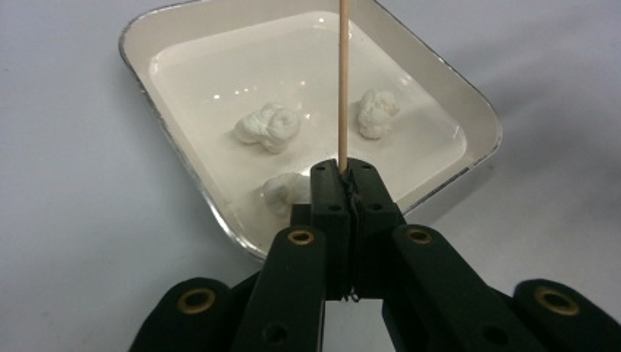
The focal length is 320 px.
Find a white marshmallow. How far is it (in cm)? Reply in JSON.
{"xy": [268, 128], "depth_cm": 14.8}
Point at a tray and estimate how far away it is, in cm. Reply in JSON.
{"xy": [223, 56], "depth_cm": 17.5}
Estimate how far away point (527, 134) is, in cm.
19.1
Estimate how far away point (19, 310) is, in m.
0.102
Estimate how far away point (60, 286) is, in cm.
10.7
